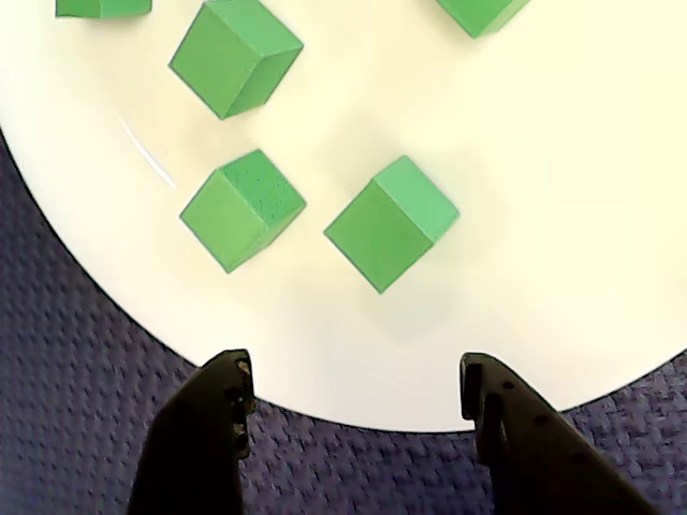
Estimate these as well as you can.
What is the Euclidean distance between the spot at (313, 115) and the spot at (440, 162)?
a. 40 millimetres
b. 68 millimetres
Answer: a
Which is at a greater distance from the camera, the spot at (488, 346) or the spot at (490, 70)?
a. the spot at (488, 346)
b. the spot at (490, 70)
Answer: a
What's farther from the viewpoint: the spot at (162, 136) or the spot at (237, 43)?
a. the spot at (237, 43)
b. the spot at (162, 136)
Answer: b
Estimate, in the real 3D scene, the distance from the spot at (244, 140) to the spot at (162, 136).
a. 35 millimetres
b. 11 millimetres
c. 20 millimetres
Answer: a
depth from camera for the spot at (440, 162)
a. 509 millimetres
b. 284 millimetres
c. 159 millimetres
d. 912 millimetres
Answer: c
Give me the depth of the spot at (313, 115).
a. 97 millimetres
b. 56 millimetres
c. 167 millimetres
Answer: c
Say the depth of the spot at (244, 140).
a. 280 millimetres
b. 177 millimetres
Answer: b
